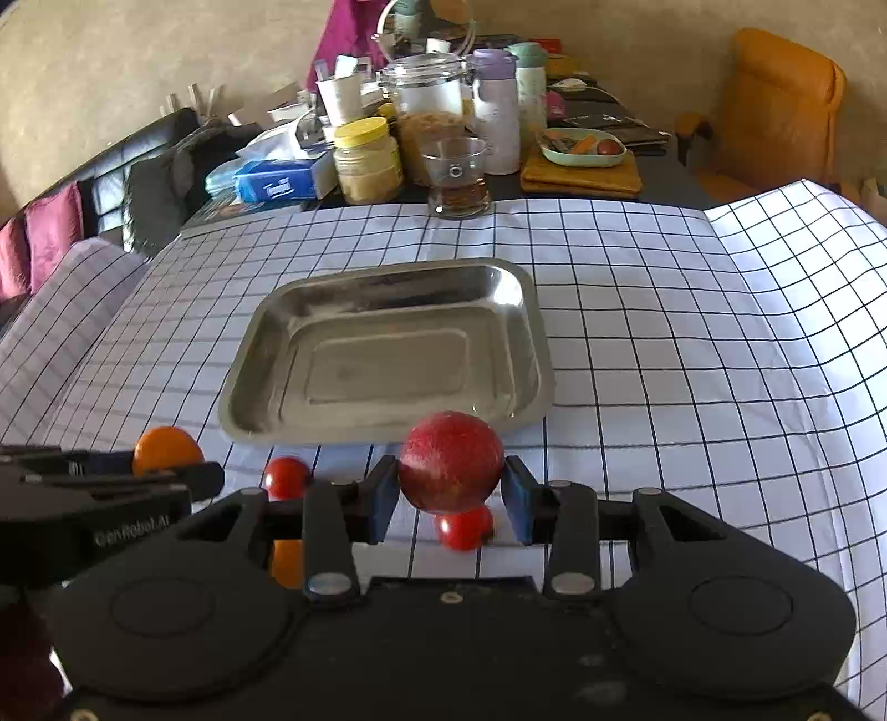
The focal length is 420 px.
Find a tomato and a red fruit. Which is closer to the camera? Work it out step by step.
Tomato: pixel (460, 532), depth ≈ 22.3 cm
Red fruit: pixel (450, 456), depth ≈ 12.4 cm
Compare the depths: 12.4 < 22.3
Answer: red fruit
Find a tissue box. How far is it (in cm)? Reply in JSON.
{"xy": [260, 178], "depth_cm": 53.3}
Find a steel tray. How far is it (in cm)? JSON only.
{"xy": [346, 356], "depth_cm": 35.6}
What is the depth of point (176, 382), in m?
0.358
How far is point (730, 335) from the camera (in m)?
0.329
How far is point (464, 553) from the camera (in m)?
0.237
